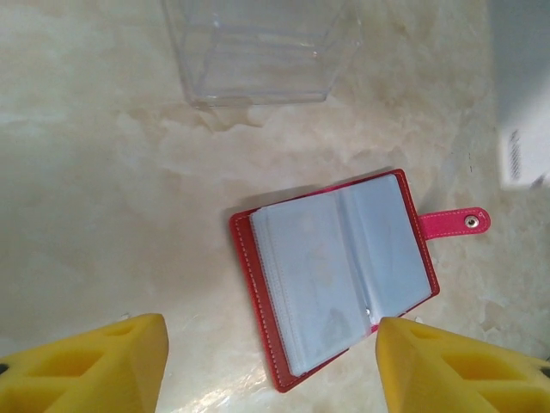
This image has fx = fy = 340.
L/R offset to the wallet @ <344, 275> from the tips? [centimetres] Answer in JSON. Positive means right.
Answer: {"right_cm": 4.6}
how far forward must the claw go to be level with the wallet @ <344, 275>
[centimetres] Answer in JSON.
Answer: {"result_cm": 10.5}
